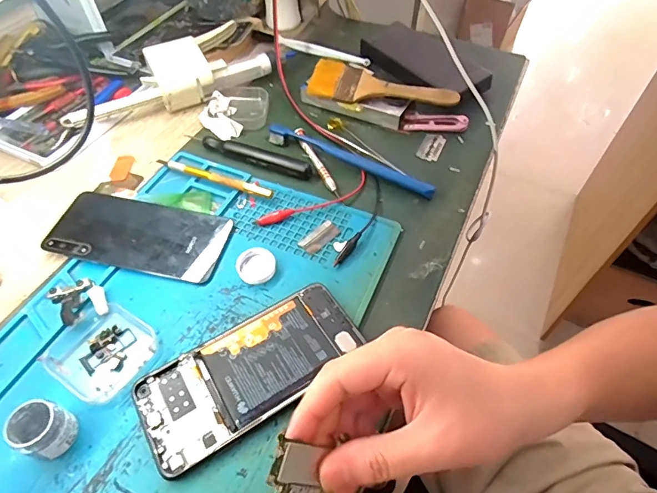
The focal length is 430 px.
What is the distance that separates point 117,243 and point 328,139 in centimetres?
23.4

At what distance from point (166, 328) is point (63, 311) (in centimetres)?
8.4

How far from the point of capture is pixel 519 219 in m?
1.835

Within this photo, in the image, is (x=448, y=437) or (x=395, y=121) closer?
(x=448, y=437)

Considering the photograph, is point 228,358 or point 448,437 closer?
point 448,437

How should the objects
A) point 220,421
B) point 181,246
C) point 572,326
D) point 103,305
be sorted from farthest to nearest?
point 572,326 → point 181,246 → point 103,305 → point 220,421

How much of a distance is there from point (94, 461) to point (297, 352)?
0.478 feet

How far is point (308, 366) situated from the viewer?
0.304 meters

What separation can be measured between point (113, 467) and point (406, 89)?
432 mm

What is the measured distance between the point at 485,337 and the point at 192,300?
0.434 meters

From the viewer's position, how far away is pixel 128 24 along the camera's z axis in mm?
617

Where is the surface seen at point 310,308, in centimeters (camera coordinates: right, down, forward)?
(-1.4, 4.8, 33.2)

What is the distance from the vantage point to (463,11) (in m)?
1.840

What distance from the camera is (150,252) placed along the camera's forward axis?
14.63 inches

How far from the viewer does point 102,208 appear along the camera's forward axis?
39.8 centimetres

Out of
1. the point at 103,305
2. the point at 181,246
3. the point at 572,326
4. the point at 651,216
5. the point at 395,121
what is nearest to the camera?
the point at 103,305

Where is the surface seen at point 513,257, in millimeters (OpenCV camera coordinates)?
(861, 53, 2000)

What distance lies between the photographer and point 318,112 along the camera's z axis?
0.498 m

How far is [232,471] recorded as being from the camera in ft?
0.889

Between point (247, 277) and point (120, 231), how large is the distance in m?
0.127

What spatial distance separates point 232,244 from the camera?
382mm

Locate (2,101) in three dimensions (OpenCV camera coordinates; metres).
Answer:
(-0.362, -0.161, 0.478)

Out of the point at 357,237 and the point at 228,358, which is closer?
the point at 228,358
